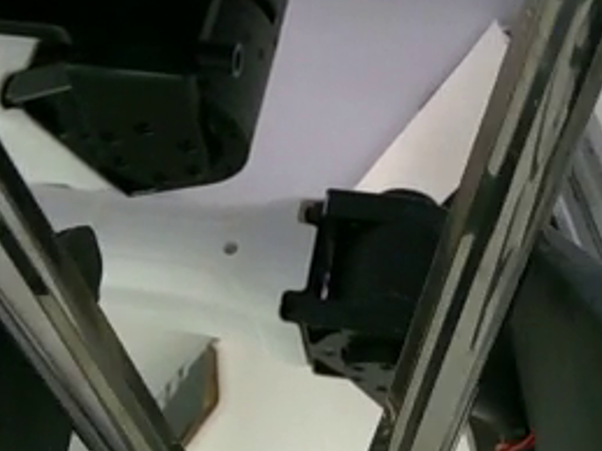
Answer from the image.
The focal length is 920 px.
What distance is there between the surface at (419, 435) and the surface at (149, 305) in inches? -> 12.7
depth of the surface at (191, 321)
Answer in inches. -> 16.8
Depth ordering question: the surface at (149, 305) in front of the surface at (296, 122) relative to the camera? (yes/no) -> yes
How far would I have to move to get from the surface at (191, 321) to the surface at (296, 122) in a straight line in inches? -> 12.5
